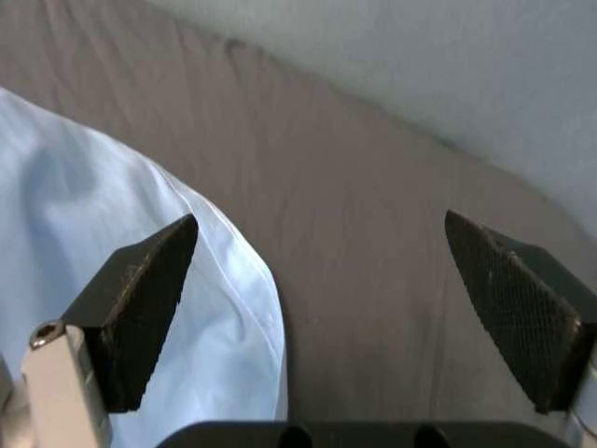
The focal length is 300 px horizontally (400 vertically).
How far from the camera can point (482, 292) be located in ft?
0.322

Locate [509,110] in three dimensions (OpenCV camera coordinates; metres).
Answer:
(0.219, -0.088, 0.307)

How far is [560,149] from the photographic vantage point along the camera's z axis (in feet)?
0.992

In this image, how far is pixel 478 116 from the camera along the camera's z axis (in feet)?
1.065

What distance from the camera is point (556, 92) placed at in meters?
0.278

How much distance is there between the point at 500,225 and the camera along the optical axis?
1.074ft

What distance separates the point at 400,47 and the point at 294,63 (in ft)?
0.450

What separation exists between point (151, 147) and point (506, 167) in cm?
40.3

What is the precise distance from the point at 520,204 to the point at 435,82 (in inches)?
5.54

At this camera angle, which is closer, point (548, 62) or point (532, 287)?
point (532, 287)

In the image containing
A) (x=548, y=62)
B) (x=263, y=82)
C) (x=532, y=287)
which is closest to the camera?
(x=532, y=287)

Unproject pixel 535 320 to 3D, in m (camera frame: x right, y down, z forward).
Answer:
(0.062, 0.019, 0.078)

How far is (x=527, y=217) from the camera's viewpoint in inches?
12.95

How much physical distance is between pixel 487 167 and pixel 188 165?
343mm

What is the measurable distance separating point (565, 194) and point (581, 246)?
0.043 metres

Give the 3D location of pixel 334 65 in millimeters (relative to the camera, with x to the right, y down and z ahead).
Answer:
(47, -147, 371)

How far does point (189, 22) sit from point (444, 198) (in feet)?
1.269

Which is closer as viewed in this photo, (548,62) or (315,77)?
(548,62)

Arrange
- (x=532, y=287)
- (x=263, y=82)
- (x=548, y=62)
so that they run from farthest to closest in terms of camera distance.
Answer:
1. (x=263, y=82)
2. (x=548, y=62)
3. (x=532, y=287)

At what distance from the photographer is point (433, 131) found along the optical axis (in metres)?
0.358

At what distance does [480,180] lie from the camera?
1.134 ft

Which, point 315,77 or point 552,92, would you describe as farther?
point 315,77

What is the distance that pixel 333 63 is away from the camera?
37.0cm
